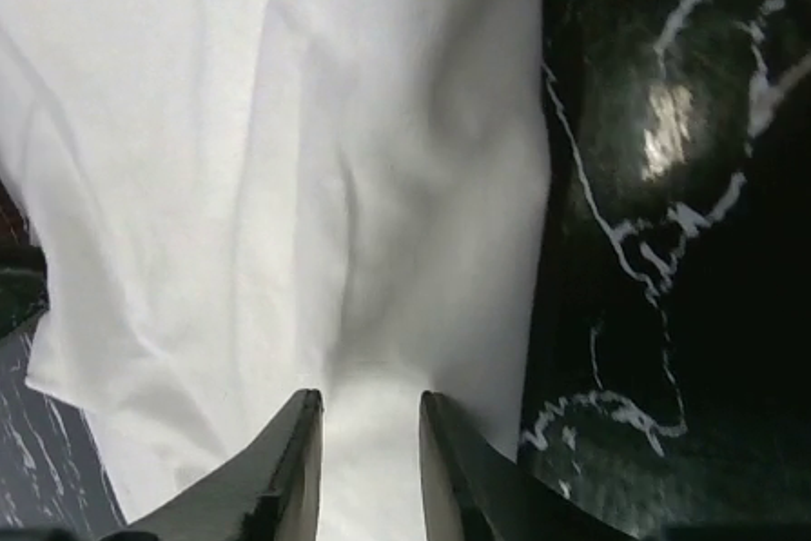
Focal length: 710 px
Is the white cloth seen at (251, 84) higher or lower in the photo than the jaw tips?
Higher.
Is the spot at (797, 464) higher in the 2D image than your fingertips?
No.
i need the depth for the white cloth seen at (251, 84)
153 millimetres.
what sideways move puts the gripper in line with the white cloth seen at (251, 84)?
25 millimetres left.
